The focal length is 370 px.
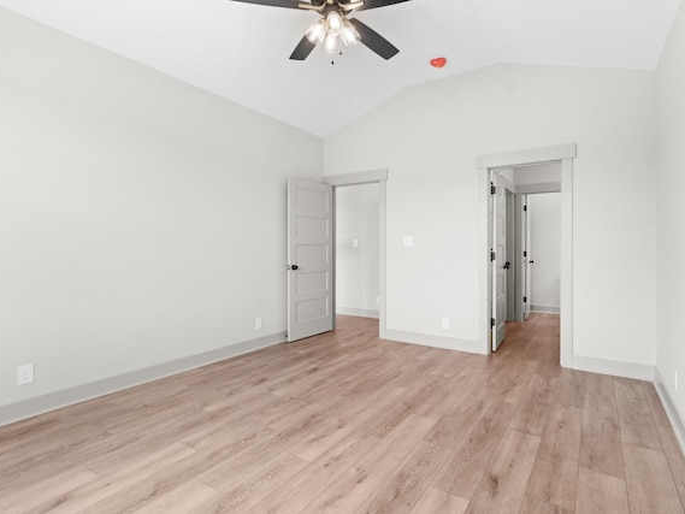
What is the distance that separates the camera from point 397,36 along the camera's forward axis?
11.6 feet

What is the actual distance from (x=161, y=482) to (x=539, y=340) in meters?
4.48

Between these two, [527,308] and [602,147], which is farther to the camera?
[527,308]

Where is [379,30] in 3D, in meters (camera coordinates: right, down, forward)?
(0.35, -2.11, 3.43)

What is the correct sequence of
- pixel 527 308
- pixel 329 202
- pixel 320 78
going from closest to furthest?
pixel 320 78, pixel 329 202, pixel 527 308

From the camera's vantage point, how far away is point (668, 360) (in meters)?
2.69

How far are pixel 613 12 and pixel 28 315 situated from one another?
15.7 feet

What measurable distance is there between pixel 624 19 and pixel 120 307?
4.61 m

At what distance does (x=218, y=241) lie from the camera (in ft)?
13.3

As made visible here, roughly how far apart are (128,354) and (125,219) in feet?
3.86

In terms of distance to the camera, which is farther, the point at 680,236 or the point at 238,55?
the point at 238,55

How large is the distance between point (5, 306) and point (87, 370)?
0.75 m

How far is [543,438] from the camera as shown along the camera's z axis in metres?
2.27

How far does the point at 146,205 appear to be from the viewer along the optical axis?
3.44 metres

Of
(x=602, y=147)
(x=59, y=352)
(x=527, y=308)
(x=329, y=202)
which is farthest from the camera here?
(x=527, y=308)

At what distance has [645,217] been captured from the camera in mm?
3245

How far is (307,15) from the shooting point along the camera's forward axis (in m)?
3.22

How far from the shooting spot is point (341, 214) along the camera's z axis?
270 inches

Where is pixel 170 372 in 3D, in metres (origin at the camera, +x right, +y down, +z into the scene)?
(-1.64, 1.10, 3.61)

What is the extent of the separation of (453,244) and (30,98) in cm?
401

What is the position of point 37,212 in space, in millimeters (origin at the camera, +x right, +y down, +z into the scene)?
(-2216, -325, 2791)

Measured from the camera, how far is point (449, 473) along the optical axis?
1937mm

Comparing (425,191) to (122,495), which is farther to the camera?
(425,191)
